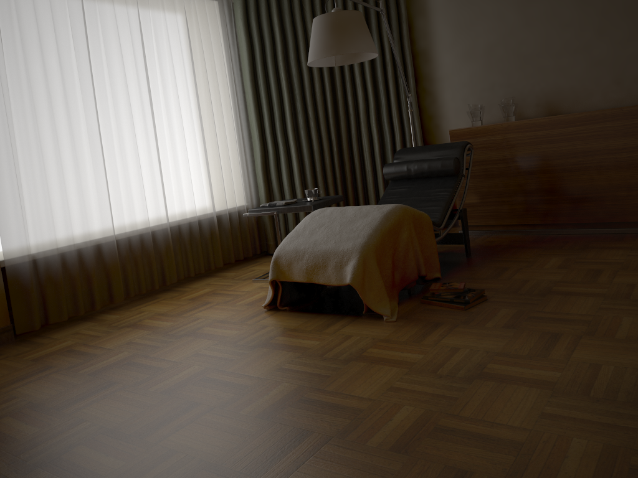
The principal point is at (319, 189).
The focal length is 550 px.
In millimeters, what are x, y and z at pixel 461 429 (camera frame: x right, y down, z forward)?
(427, 716, 1642)

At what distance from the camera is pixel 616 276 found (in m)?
2.96

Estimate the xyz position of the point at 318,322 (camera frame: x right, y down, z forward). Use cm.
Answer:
(0, 68, 281)

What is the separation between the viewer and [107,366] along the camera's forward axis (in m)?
2.57

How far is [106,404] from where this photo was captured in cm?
215

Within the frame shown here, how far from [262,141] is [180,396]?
2896mm

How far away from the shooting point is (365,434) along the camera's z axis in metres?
1.68

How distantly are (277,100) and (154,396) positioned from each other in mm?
3026

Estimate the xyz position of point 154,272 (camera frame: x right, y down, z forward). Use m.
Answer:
(-1.16, 0.59, 3.89)

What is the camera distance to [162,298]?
3.77m

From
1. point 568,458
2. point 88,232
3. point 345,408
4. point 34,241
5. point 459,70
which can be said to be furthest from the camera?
point 459,70

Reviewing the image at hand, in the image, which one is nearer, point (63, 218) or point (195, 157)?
point (63, 218)

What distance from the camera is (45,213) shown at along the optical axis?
3305 mm

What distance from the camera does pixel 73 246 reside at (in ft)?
11.2

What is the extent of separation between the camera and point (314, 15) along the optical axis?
15.7 feet

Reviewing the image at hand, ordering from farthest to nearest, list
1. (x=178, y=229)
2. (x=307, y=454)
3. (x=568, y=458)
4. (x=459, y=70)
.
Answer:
1. (x=459, y=70)
2. (x=178, y=229)
3. (x=307, y=454)
4. (x=568, y=458)

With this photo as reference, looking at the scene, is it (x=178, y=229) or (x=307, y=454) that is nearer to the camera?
(x=307, y=454)

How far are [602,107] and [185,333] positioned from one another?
3.52 m

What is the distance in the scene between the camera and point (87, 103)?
3.57 metres

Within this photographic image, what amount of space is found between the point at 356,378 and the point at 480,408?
1.66 ft

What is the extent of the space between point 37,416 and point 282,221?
2867mm

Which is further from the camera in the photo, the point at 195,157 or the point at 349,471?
the point at 195,157

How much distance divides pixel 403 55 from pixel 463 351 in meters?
3.32
